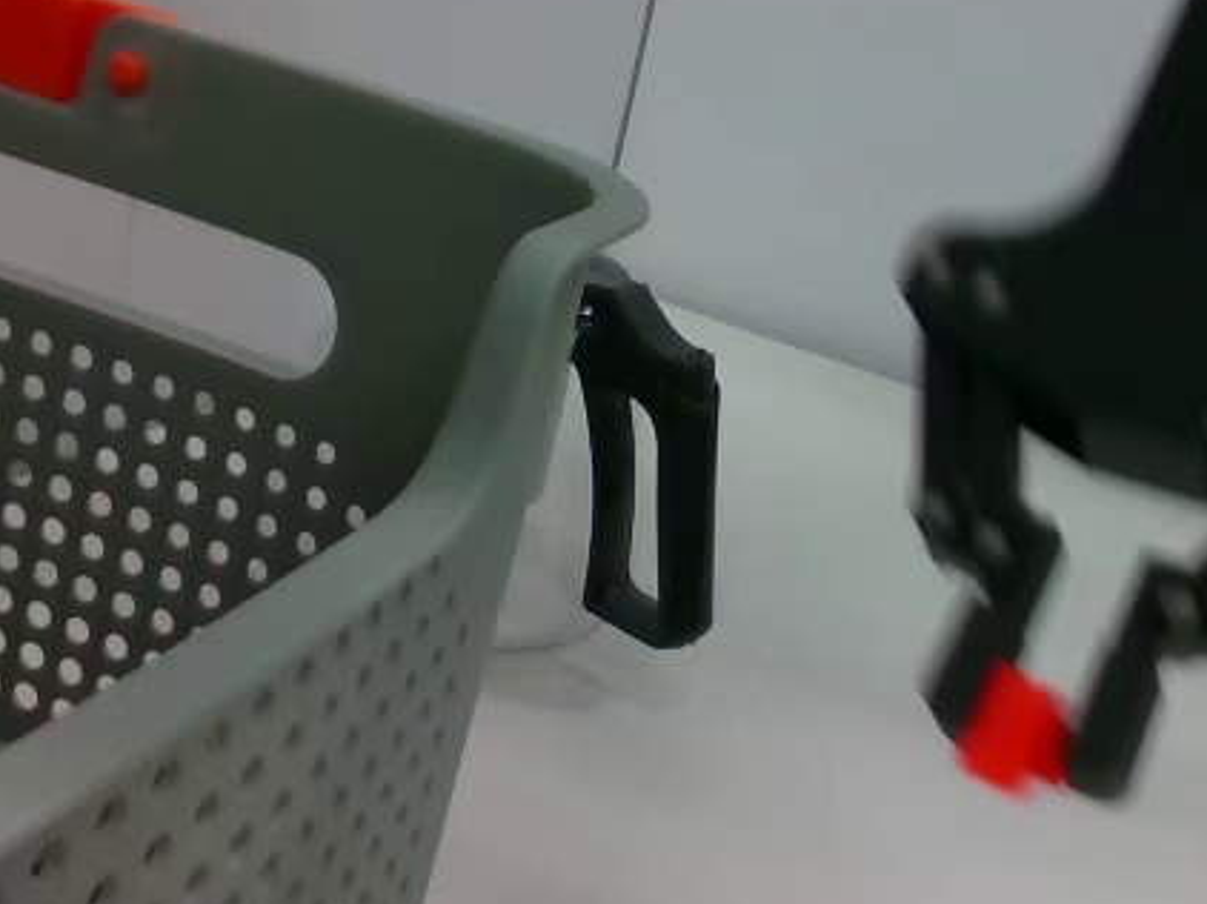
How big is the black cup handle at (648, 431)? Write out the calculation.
Real size ≈ 10.8 cm
Edge pixels: (642, 285), (659, 648)
Size in pixels = √((659 − 642)² + (648 − 285)²) = 363 px
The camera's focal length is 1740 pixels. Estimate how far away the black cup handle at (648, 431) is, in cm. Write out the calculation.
Depth = focal length × real size / size in pixels = 1740 × 10.8 / 363 = 51.8 cm
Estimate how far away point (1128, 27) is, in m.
0.849
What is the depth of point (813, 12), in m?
0.890
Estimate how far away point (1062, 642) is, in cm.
64.8
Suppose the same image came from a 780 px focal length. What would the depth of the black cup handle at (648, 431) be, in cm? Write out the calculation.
Depth = focal length × real size / size in pixels = 780 × 10.8 / 363 = 23.2 cm
